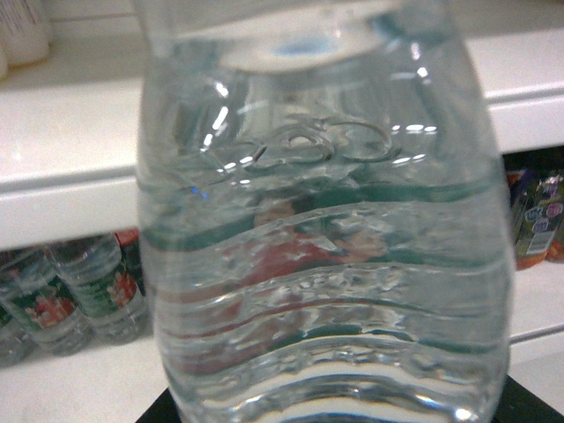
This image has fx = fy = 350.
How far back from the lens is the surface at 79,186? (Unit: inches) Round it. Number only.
7
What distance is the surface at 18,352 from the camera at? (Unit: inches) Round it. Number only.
16
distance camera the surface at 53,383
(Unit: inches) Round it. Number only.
16
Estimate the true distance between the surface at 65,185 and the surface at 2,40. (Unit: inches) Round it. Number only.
9
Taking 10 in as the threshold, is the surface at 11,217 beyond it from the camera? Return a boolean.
False
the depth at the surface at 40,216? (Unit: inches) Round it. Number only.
7
